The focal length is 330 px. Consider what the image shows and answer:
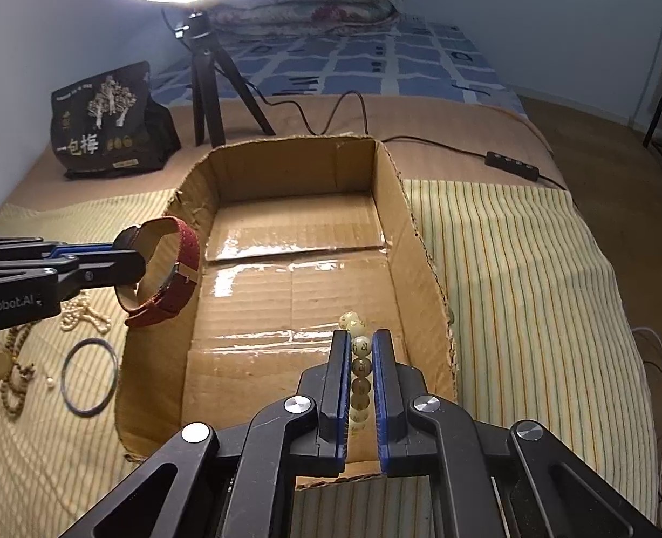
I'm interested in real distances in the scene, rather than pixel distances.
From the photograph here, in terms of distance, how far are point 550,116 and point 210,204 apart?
5.193 feet

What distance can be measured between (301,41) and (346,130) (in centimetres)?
67.3

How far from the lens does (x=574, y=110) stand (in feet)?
4.152

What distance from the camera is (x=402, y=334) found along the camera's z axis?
0.735 ft

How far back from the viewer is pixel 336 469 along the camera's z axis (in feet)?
0.212

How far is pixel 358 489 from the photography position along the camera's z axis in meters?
0.165

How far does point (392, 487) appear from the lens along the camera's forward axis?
0.164 metres

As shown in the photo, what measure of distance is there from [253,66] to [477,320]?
30.83 inches

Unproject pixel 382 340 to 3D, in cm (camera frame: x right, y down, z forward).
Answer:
(1.7, 2.5, 11.3)

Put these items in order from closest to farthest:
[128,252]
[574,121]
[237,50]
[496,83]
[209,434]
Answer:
[209,434], [128,252], [496,83], [237,50], [574,121]

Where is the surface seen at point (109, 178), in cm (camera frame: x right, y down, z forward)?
(-33.8, -12.9, 40.6)

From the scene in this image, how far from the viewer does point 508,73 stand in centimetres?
125.7

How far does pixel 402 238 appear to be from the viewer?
9.05 inches

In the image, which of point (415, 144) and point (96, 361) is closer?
point (96, 361)

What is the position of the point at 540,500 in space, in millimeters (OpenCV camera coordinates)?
(35, 42, 39)

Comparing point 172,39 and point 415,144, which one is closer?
point 415,144

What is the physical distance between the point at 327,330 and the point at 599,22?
1871mm

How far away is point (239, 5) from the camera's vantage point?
82.2 cm

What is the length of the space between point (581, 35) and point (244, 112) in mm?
1660

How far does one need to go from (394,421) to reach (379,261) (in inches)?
7.83

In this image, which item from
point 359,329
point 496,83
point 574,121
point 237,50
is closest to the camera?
point 359,329

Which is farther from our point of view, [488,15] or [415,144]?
[488,15]

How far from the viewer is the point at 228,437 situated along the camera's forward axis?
0.226 feet
